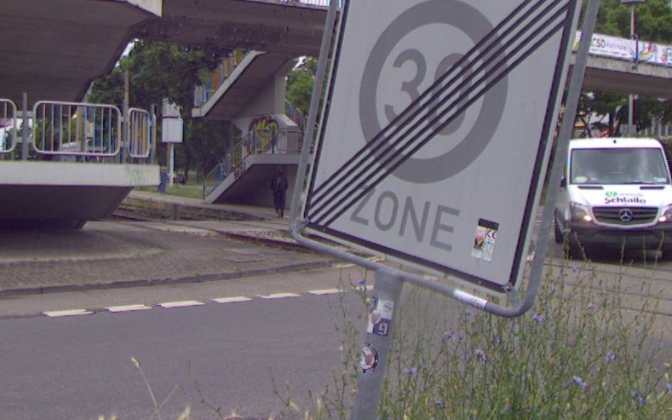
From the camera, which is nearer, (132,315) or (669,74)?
(132,315)

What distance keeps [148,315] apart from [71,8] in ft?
25.3

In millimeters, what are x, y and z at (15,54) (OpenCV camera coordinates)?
(-6233, -2902, 15522)

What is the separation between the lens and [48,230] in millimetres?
15655

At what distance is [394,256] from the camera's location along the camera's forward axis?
255 centimetres

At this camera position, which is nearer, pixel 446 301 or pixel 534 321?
pixel 534 321

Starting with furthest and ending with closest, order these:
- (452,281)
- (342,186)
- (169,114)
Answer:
1. (169,114)
2. (452,281)
3. (342,186)

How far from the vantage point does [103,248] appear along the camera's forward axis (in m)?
13.4

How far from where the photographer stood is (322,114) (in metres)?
2.73

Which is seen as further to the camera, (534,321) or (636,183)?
(636,183)

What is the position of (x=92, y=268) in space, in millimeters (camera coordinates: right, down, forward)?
(-3338, 781, 11164)

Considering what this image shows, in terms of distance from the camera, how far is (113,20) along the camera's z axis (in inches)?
595

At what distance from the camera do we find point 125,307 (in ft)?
29.0

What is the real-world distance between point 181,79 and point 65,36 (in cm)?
2561

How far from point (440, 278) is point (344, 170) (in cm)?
963

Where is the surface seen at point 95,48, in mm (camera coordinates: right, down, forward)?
(-4735, -3049, 15953)

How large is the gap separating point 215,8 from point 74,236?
34.3 feet

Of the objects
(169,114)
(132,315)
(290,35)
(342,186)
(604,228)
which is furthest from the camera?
(169,114)

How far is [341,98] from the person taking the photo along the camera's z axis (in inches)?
106

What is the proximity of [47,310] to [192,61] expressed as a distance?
32889 mm

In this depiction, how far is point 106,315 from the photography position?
8211mm

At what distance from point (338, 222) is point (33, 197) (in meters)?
13.9

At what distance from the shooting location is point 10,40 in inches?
589
